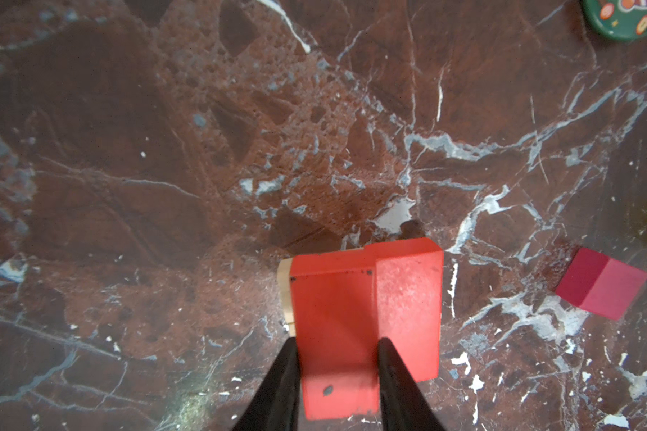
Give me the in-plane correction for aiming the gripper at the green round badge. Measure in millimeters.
right by 122, then up by 111
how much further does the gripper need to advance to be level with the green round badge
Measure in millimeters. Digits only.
64
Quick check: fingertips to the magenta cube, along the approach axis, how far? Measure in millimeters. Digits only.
37
